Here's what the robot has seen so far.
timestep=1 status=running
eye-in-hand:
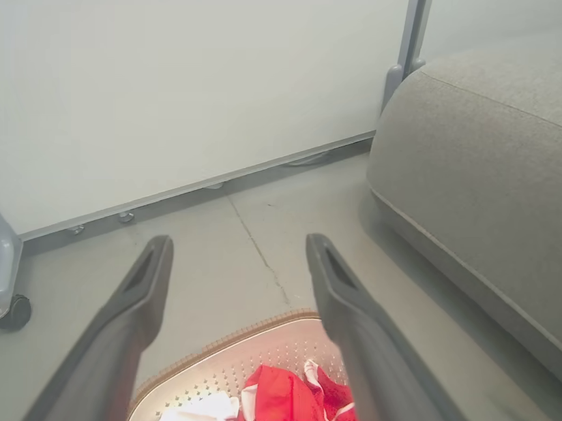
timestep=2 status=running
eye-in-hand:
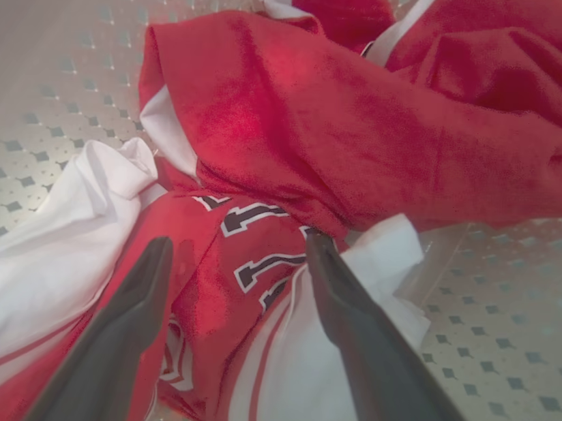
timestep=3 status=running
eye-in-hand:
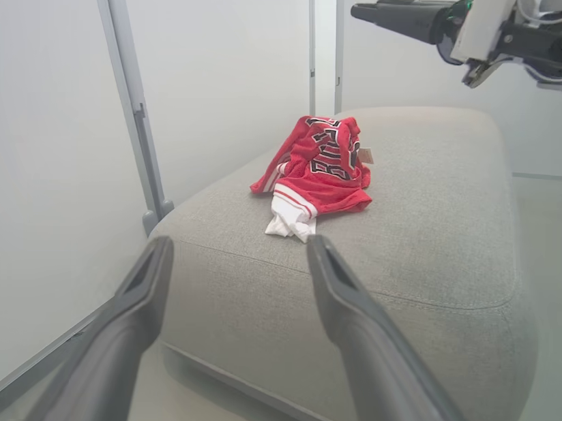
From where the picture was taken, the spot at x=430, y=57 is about 117.1 cm away.
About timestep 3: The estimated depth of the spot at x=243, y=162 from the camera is 119.9 cm.
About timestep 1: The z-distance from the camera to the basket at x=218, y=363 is 37.8 cm.
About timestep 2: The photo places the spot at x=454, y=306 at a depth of 18.3 cm.
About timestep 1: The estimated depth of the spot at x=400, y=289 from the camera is 60.7 cm.
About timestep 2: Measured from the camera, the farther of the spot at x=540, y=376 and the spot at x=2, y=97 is the spot at x=540, y=376.
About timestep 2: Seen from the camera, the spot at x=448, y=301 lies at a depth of 18.8 cm.
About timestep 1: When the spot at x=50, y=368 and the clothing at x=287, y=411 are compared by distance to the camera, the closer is the clothing at x=287, y=411.
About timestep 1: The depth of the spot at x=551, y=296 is 39.5 cm.
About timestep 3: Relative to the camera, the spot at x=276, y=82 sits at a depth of 130.6 cm.
